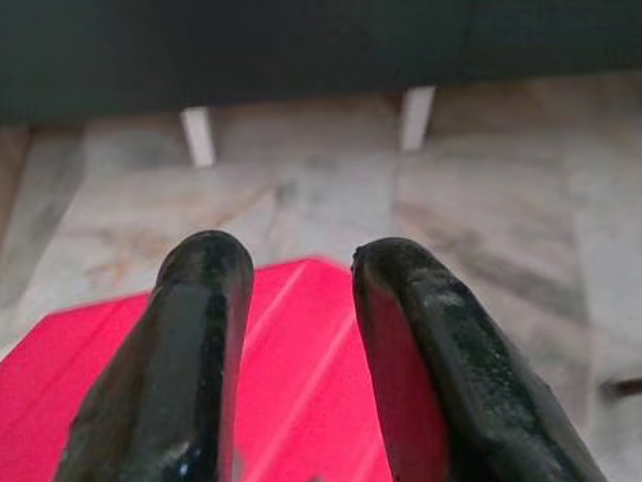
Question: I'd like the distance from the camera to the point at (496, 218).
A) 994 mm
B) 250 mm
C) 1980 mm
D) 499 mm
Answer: A

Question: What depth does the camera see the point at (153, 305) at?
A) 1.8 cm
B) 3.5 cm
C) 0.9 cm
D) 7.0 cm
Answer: D

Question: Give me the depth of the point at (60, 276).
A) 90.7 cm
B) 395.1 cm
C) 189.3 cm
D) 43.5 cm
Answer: A

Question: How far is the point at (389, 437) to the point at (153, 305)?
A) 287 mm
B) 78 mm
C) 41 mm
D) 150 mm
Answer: C

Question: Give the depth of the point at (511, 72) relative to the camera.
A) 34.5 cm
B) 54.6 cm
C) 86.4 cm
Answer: C

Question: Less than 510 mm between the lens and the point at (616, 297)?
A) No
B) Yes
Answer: A

